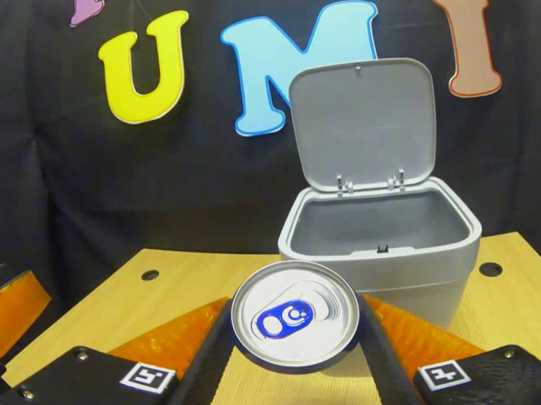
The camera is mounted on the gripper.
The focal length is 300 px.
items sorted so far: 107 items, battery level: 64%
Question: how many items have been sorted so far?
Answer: 107 items

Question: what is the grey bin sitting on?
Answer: a light wooden table

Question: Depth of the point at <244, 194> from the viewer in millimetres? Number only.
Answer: 668

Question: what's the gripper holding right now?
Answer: a drink can

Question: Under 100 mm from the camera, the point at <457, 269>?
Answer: No.

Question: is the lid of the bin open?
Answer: yes, it's open

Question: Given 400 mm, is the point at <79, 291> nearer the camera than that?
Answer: No.

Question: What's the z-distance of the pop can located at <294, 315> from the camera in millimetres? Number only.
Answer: 128

